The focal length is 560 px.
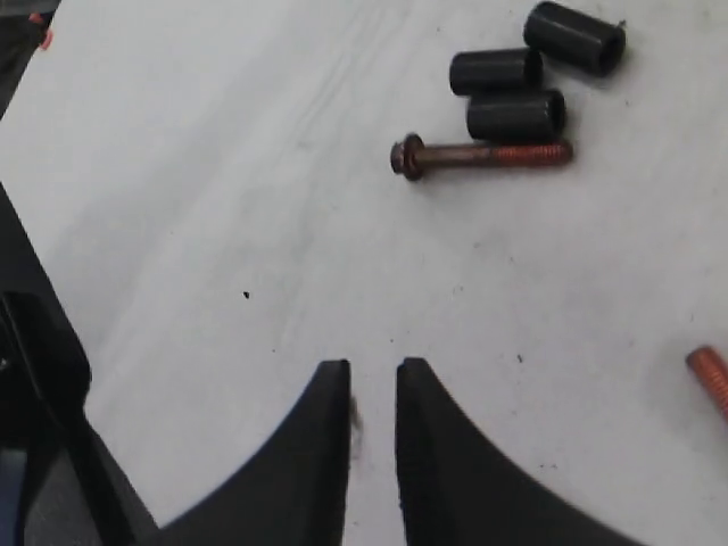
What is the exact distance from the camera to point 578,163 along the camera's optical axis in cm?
20.7

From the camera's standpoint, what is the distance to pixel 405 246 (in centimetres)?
24.2

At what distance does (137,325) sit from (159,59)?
196 millimetres

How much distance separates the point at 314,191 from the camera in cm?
28.2

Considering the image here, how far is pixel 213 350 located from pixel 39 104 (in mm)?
363

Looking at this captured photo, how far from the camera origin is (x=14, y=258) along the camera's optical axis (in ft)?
1.497

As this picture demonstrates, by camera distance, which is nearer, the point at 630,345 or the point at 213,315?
the point at 630,345

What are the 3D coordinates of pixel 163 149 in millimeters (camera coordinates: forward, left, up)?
(373, 143, 65)

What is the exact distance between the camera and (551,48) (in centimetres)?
21.6

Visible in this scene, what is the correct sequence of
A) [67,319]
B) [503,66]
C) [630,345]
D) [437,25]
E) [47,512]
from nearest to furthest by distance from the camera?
[630,345]
[503,66]
[437,25]
[47,512]
[67,319]

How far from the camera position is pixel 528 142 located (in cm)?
21.8

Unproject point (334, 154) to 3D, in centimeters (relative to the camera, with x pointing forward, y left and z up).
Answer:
(28.0, 2.2, 4.7)

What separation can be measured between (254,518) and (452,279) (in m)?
0.164

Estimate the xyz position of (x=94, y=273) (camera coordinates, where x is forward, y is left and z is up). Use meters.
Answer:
(0.380, 0.192, -0.018)

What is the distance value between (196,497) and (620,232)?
0.227 meters

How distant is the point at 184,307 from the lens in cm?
31.7

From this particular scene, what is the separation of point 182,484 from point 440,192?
7.58 inches

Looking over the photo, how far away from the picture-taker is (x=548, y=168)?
213 millimetres

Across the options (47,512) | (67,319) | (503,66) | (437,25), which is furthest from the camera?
(67,319)

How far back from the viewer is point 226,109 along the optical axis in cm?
34.3

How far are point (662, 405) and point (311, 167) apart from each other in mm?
190

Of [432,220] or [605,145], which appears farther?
[432,220]

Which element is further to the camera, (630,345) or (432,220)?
(432,220)
